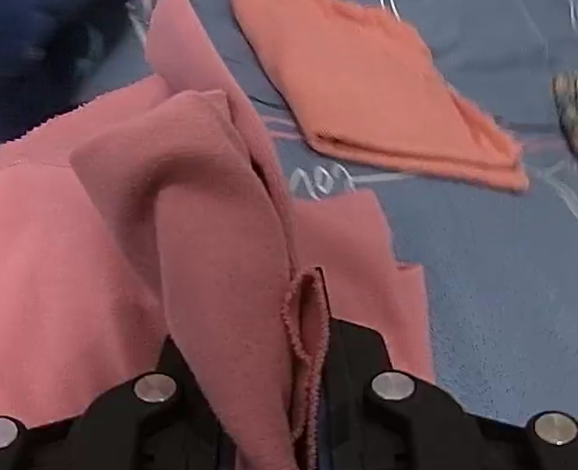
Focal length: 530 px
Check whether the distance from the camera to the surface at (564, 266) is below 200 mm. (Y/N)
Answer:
N
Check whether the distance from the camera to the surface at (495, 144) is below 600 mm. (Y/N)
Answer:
Y
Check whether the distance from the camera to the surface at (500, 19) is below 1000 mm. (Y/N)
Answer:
Y
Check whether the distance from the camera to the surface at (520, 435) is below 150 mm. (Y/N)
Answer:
Y
